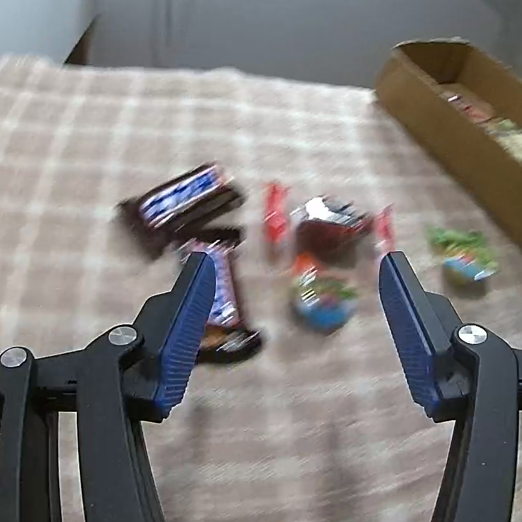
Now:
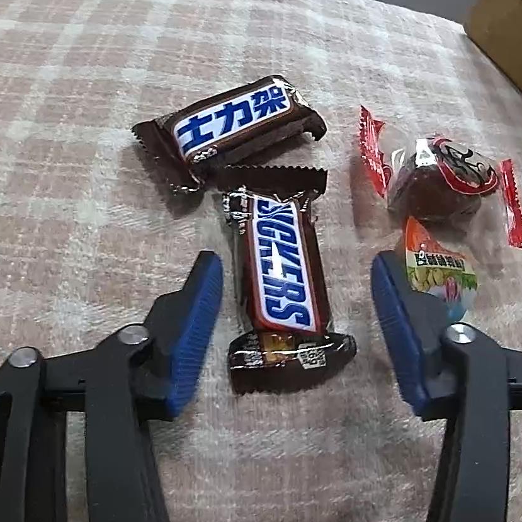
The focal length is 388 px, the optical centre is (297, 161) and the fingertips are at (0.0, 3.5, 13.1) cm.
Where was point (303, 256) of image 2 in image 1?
[229, 283]
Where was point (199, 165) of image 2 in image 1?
[162, 228]
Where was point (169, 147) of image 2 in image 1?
[141, 217]
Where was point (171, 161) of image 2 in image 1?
[143, 226]
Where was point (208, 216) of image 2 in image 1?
[170, 259]
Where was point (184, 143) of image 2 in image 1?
[150, 215]
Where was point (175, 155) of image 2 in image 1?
[145, 222]
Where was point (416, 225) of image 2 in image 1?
[308, 258]
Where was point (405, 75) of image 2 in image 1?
[312, 148]
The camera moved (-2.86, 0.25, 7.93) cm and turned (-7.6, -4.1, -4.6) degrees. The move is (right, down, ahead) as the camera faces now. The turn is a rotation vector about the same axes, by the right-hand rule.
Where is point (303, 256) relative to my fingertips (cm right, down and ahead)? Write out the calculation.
Same point in image 1: (229, 283)
Lens distortion: too large to triangulate
Estimated depth ≈ 12.3 cm
Right of the camera = (x − centre x) × depth / focal length = (303 − 297) × 12.3 / 388 = 0.2 cm
Down from the camera = (y − centre y) × depth / focal length = (256 − 161) × 12.3 / 388 = 3.0 cm
From the fingertips = (right, down, depth) − fingertips = (0.2, 3.0, 12.3) − (0.0, 3.5, 13.1) = (0.2, -0.5, -0.8) cm
Would closing now pinch that exact spot? yes
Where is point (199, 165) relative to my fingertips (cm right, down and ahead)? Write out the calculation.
Same point in image 1: (162, 228)
Lens distortion: small
With the camera's turn undone = (162, 228) rotated by (7.6, 4.1, 4.6) degrees = (191, 166)
Shift in x = 191 − 199 = -8 px, too small to triangulate
Estimated depth ≈ 14.0 cm
Right of the camera = (x − centre x) × depth / focal length = (199 − 297) × 14.0 / 388 = -3.5 cm
Down from the camera = (y − centre y) × depth / focal length = (165 − 161) × 14.0 / 388 = 0.1 cm
From the fingertips = (right, down, depth) − fingertips = (-3.5, 0.1, 14.0) − (0.0, 3.5, 13.1) = (-3.5, -3.4, 0.9) cm
Would closing now pinch that exact spot? no
